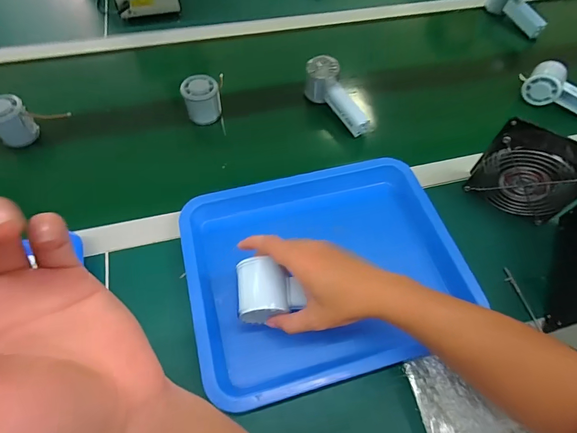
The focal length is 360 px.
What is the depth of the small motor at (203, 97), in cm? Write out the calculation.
Edges: (201, 74), (201, 126)
Physical size ≈ 8.5 cm
Size in the image = 126 - 74 = 52 px
Depth = focal length × physical size / size in the image = 360 × 8.5 / 52 = 58.8 cm
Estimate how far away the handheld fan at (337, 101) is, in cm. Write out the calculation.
Edges: (311, 58), (354, 137)
Physical size ≈ 15.4 cm
Size in the image = √((354 - 311)² + (137 - 58)²) = 90 px
Depth = focal length × physical size / size in the image = 360 × 15.4 / 90 = 61.6 cm
